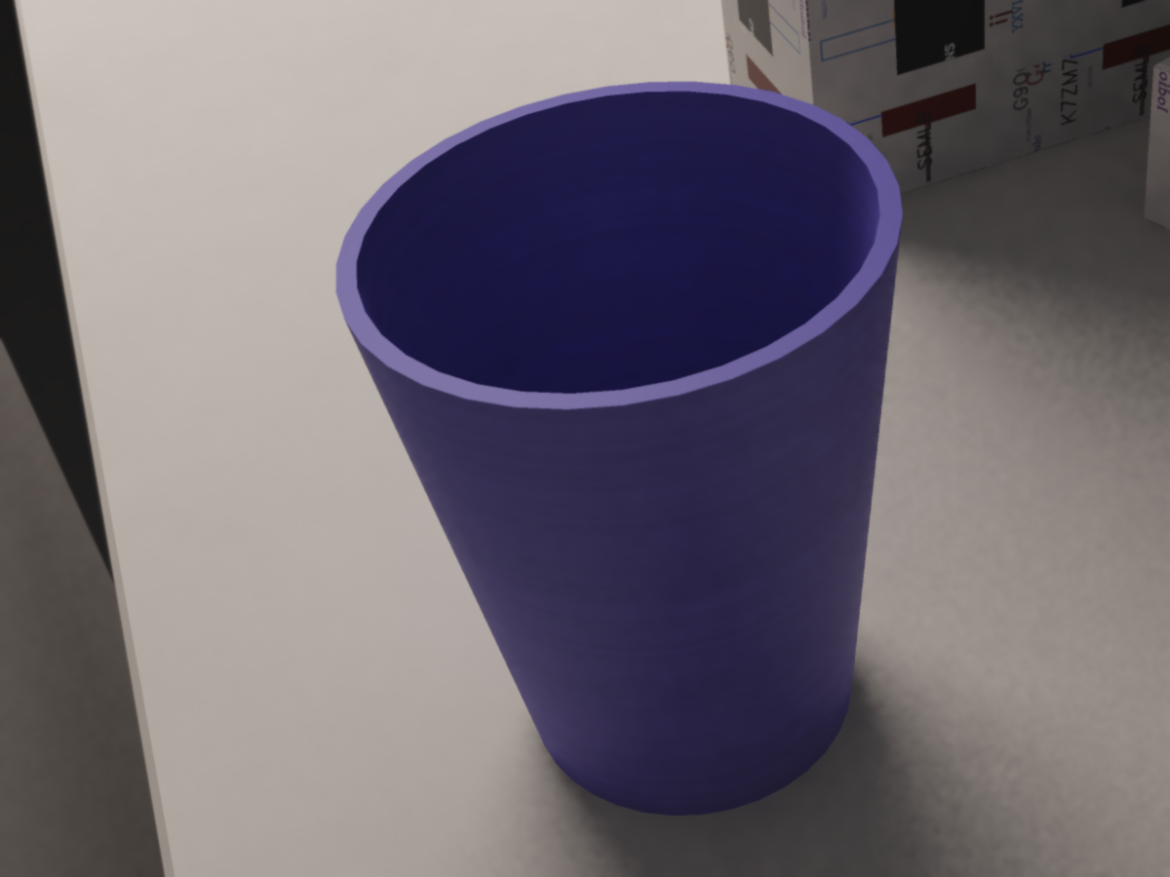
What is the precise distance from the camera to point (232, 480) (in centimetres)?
37.2

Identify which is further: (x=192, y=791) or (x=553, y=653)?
(x=192, y=791)

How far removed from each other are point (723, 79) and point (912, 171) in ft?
0.256

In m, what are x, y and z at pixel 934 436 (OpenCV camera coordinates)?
(0.070, 0.000, 0.349)

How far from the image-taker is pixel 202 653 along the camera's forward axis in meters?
0.334

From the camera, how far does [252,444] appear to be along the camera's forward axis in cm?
38.0

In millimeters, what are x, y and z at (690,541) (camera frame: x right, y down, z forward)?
(14, 14, 236)

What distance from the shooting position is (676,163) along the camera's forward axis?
279 millimetres

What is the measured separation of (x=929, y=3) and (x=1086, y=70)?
0.160ft

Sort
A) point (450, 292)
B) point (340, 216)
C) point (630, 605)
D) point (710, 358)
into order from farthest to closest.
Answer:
point (340, 216), point (710, 358), point (450, 292), point (630, 605)

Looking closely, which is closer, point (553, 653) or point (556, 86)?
point (553, 653)

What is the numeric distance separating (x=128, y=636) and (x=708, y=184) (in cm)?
14.8

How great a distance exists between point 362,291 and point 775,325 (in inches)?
2.92

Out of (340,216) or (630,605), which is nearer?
(630,605)

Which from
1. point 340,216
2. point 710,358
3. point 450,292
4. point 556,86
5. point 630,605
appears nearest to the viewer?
point 630,605

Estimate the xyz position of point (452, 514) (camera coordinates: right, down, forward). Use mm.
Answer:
(-19, 11, 250)

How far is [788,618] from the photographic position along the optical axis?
0.844ft

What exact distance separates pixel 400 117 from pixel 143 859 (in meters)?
0.406

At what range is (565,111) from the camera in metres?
0.275

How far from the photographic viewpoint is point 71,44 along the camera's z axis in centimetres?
54.8

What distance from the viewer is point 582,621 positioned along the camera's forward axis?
0.824ft

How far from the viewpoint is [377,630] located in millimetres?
331

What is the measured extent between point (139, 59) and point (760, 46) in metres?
0.213
